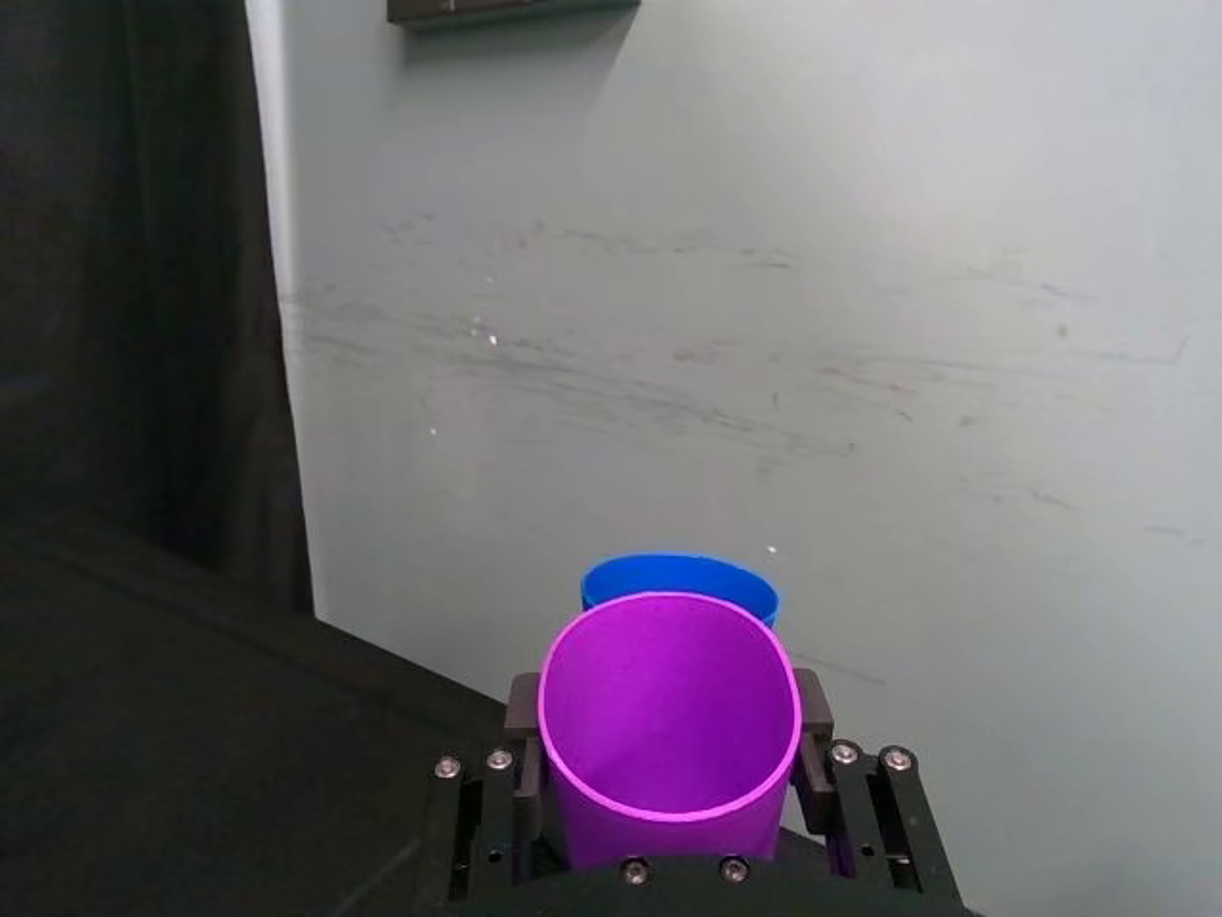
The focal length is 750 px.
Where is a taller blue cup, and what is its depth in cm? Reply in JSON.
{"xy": [631, 574], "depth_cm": 26.6}
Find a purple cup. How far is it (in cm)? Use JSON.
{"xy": [669, 688], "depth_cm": 17.3}
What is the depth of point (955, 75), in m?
0.51
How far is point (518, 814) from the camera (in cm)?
13.0
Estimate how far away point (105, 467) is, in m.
0.79
